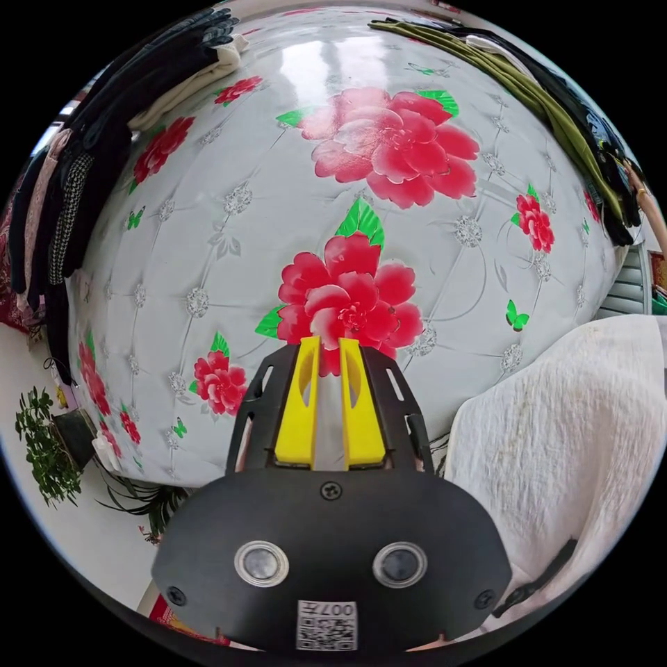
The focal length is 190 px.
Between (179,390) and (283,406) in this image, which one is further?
(179,390)

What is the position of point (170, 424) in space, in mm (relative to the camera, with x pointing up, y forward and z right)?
(-132, 217, -254)

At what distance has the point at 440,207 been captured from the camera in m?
0.141

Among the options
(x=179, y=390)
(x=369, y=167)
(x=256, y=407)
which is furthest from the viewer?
(x=179, y=390)

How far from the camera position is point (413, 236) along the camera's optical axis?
5.92 inches

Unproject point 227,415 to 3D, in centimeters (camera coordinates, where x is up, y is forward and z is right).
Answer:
(-9.1, 20.0, -12.9)

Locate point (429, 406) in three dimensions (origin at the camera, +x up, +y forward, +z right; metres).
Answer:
(-0.068, 0.175, 0.093)

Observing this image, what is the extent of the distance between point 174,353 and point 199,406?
74mm

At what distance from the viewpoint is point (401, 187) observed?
0.462 ft

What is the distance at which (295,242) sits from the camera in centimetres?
15.9

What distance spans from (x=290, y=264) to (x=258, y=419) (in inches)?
5.34

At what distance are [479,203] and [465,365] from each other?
6.51 inches

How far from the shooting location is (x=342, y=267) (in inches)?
6.35

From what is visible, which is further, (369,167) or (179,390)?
(179,390)

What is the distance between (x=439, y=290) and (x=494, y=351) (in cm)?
8.9

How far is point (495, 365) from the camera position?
0.161 metres

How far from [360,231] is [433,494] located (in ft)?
0.584

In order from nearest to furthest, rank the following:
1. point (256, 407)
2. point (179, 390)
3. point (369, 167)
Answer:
point (256, 407) < point (369, 167) < point (179, 390)

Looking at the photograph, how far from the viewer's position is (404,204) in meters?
0.144

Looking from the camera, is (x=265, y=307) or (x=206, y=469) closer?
(x=265, y=307)

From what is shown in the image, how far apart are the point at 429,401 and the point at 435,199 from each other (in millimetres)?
195

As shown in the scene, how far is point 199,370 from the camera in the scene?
0.194 metres

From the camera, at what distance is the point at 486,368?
16.3 cm
